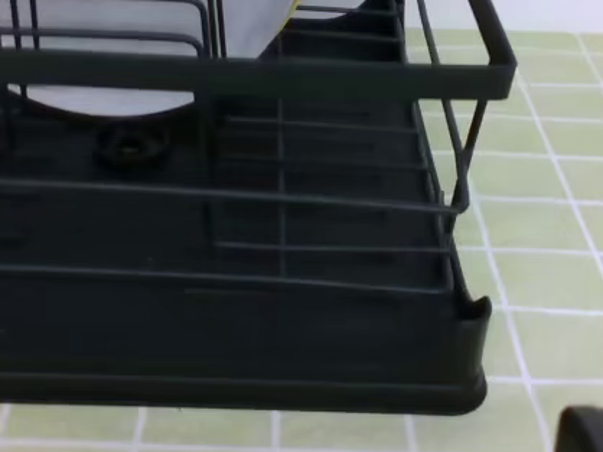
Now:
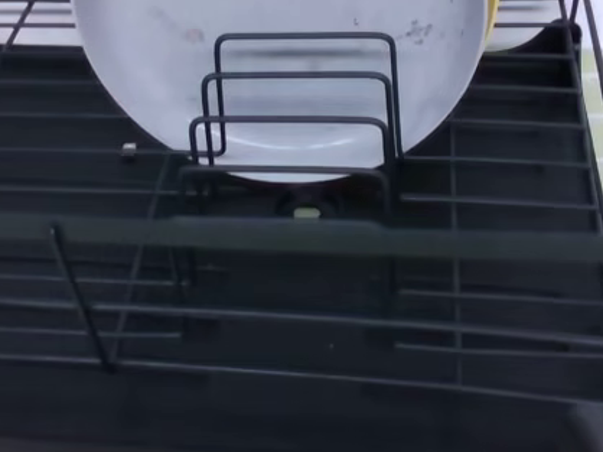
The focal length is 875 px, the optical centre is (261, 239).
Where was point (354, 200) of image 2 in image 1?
[180, 134]
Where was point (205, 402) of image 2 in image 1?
[5, 316]
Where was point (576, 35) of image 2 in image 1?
out of view
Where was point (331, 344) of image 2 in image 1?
[150, 261]
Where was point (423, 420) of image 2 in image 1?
[245, 327]
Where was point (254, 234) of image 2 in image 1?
[51, 65]
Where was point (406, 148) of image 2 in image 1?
hidden
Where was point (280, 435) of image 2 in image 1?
[89, 345]
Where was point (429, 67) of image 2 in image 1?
out of view
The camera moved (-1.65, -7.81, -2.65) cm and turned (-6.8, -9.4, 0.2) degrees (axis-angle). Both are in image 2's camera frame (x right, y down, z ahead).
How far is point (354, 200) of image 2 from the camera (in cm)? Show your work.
In image 1: (180, 134)
Lens distortion: small
Corrected for the turn = (180, 134) rotated by (6.8, 9.4, -0.2) degrees = (323, 27)
Shift in y = 27 - 200 = -173 px
Pixels from centre = 27 - 239 = -212 px
Depth = (focal length · move down - pixels from centre · move ahead) / shift = (875 · (-7.81) - (-212) · (-2.65)) / (-173) = (-6833.75 - 561.8) / (-173) = -7395.55 / (-173) = 42.7 cm
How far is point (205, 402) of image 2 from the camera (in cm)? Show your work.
In image 1: (5, 316)
Lens distortion: small
Corrected for the turn = (5, 316) rotated by (6.8, 9.4, -0.2) degrees = (156, 212)
Shift in y = 212 - 402 = -190 px
Pixels from centre = 212 - 239 = -27 px
Depth = (focal length · move down - pixels from centre · move ahead) / shift = (875 · (-7.81) - (-27) · (-2.65)) / (-190) = (-6833.75 - 71.55) / (-190) = -6905.3 / (-190) = 36.3 cm
